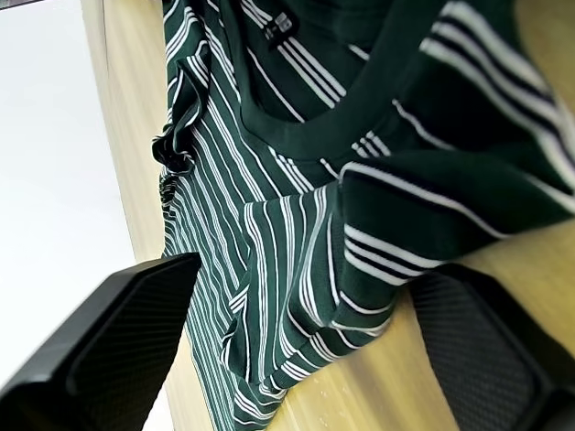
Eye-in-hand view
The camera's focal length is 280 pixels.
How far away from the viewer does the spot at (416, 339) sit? 9.7 centimeters
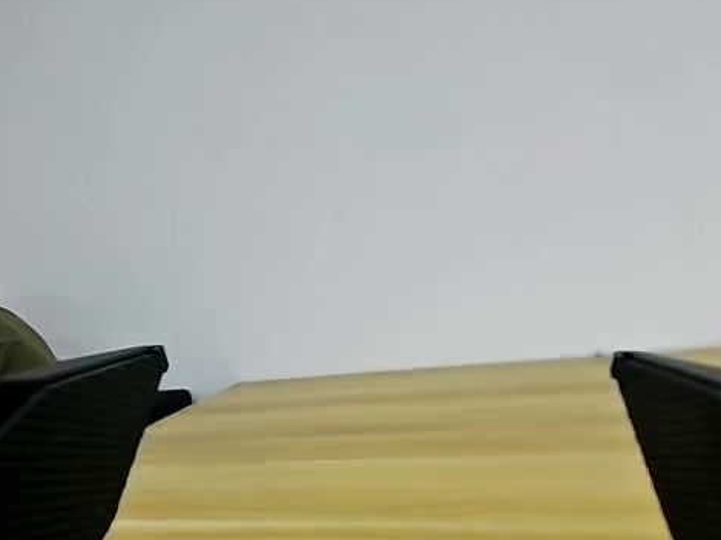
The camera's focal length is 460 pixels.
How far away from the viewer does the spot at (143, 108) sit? 85.4 centimeters
